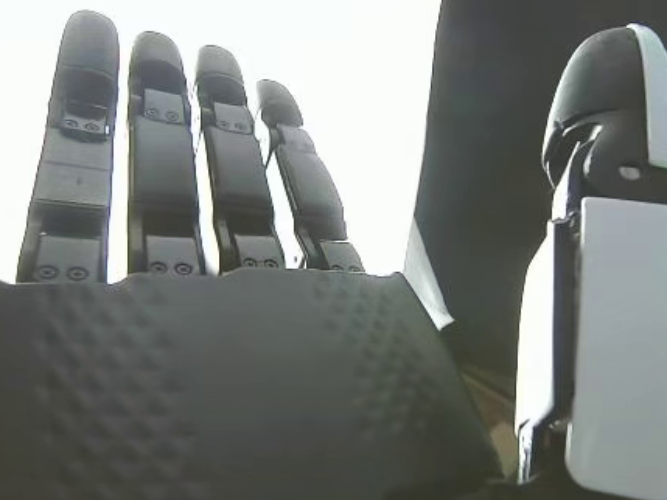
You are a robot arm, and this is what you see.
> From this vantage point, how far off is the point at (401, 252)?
29.9 in
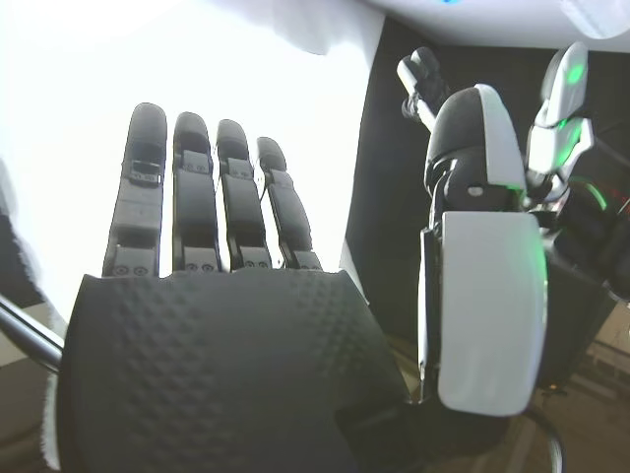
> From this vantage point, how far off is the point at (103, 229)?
15.6 in
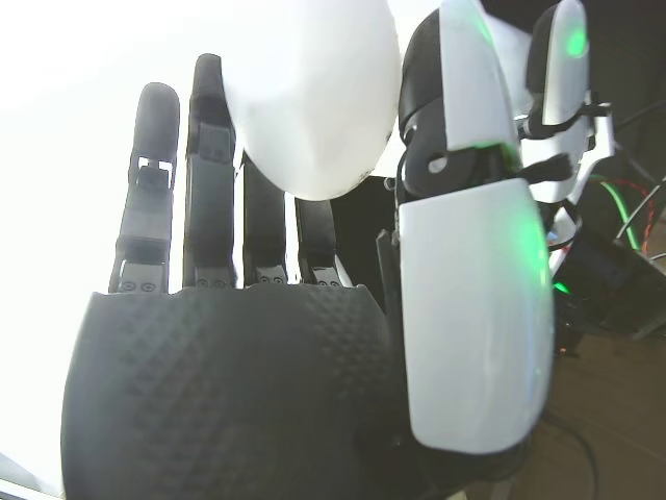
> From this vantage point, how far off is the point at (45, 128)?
10.9 in
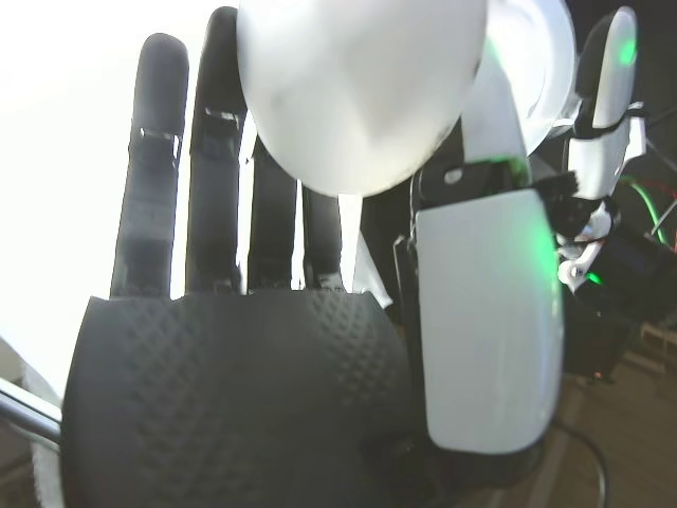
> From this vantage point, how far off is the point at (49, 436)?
12.0 in
